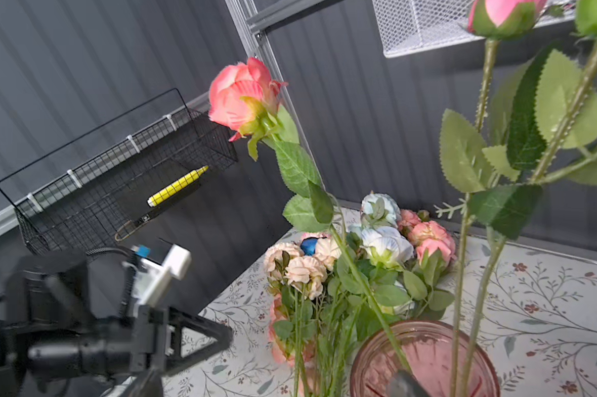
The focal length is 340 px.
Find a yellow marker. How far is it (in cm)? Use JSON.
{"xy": [162, 195], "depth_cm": 59.8}
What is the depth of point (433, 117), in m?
0.601
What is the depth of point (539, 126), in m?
0.184
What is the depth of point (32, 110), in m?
0.606
